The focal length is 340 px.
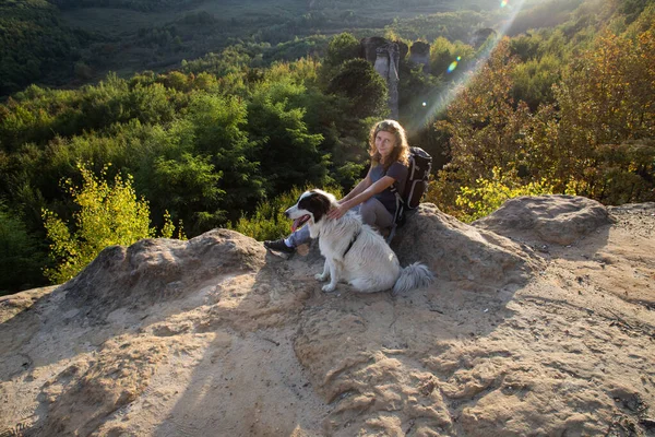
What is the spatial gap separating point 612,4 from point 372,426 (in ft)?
116

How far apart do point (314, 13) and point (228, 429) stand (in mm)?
80763

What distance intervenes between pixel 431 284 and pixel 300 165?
10.0 meters

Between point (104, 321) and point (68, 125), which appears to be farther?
point (68, 125)

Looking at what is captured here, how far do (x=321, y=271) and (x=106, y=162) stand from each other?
40.9 feet

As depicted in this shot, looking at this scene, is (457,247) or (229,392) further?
(457,247)

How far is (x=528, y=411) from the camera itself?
7.39 feet

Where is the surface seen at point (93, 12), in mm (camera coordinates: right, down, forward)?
(-50687, -44543, 74625)

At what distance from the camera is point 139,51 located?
58.7 meters

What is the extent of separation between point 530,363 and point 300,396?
5.83 feet

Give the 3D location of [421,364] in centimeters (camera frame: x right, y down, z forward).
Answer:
(76, 117, 278)

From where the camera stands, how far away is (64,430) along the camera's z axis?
2625 mm

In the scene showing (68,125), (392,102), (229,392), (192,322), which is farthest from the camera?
(392,102)

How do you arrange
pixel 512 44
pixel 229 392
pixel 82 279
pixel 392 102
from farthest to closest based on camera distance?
1. pixel 512 44
2. pixel 392 102
3. pixel 82 279
4. pixel 229 392

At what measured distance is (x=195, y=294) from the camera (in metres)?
3.89

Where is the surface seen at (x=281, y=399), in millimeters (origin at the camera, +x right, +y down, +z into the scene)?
(-360, 1402, 2676)

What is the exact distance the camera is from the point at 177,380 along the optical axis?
288 centimetres

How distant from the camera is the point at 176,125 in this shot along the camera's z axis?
40.0 ft

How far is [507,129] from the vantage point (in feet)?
33.3

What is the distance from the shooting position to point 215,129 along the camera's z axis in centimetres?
1166

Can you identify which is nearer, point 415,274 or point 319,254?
point 415,274

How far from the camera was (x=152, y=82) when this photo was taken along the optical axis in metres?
22.5

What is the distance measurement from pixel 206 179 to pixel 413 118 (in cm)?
1492
